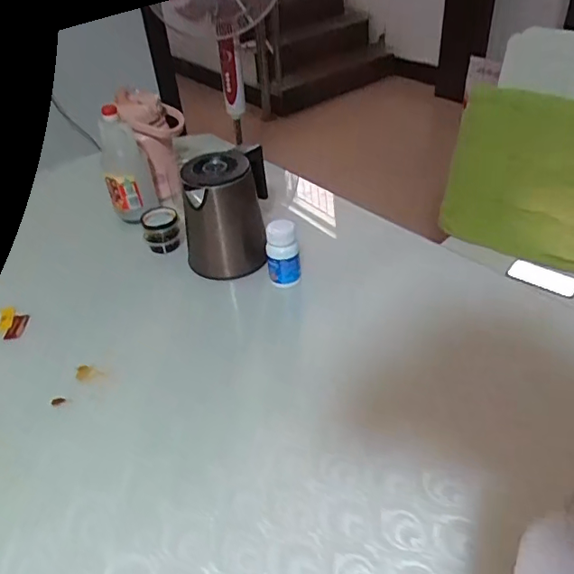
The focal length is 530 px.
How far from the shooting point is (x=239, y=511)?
0.58m

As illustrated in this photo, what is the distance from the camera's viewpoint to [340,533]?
551 millimetres

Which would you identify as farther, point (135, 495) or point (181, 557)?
point (135, 495)

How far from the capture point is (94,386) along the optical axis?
2.371 ft

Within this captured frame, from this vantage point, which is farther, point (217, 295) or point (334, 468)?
point (217, 295)

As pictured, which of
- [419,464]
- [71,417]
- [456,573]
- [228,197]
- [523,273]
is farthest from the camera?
[523,273]

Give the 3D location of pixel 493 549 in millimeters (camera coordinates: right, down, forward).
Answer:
(204, 260, 525)

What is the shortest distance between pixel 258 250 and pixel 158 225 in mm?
206

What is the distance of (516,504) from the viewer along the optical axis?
1.795 ft

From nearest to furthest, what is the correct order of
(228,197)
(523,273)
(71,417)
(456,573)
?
(456,573), (71,417), (228,197), (523,273)

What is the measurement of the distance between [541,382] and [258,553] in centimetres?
39.4

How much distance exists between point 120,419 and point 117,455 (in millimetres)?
49

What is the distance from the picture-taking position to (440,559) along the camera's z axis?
0.53 metres

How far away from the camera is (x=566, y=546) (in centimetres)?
34.5

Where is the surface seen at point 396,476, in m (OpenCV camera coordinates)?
(0.123, 0.212, 0.593)

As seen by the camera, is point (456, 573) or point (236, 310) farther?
point (236, 310)

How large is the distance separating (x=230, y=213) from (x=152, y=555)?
1.626ft

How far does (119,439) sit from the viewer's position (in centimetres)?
65.8

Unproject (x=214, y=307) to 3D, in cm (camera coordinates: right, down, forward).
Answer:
(-12.5, 3.5, 91.3)

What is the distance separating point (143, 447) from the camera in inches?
25.66

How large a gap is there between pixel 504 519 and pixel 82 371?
567 millimetres

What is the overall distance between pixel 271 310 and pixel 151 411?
0.29 meters

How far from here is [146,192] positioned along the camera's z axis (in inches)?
40.78
